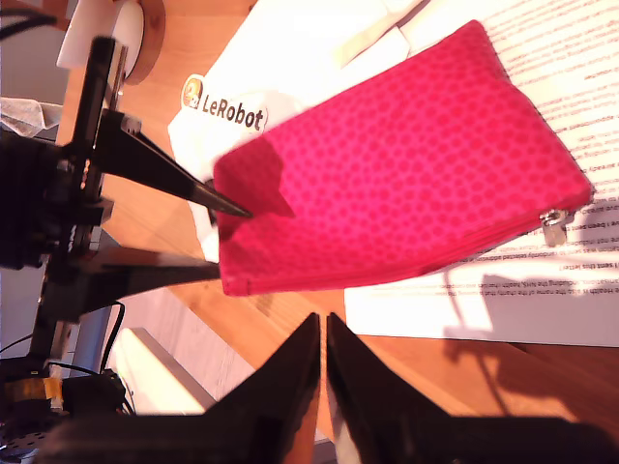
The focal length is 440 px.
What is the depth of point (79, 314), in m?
0.217
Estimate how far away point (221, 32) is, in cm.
49.9
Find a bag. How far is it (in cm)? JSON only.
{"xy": [430, 163], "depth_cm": 24.8}
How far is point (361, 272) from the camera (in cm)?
25.4
